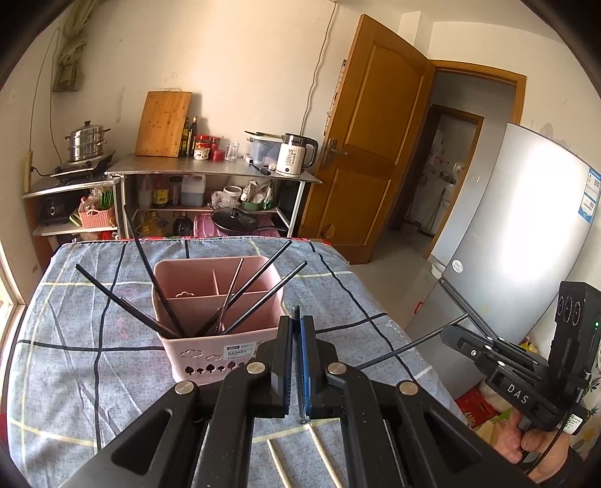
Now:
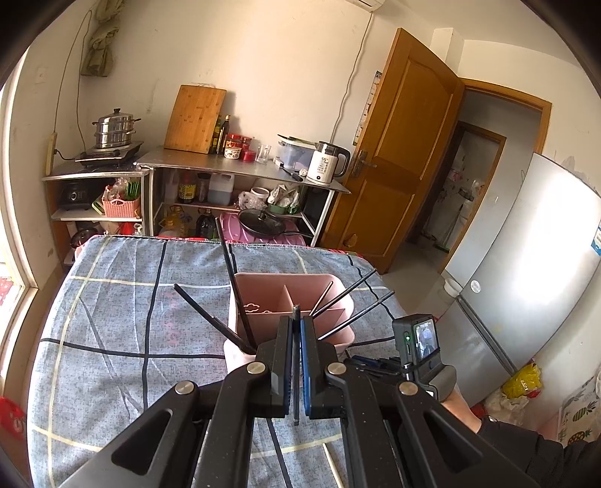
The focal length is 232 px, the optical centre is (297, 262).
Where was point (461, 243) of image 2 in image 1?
[445, 226]
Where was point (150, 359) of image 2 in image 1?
[103, 353]
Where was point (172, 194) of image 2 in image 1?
[146, 200]
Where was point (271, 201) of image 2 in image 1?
[243, 198]
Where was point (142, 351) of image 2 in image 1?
[96, 345]
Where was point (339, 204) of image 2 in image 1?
[313, 195]
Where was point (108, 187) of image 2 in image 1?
[83, 198]
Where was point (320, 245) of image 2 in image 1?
[297, 238]
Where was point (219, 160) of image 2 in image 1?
[190, 162]
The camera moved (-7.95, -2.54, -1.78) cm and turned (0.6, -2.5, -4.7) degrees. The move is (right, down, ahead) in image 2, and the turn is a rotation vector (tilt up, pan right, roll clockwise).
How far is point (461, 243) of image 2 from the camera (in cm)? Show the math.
Match in image 1: (445, 226)
Lens distortion: too large to triangulate
Depth ≈ 232.3 cm
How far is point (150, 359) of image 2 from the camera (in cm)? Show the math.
Match in image 1: (103, 353)
Lens distortion: too large to triangulate
Depth ≈ 26.1 cm
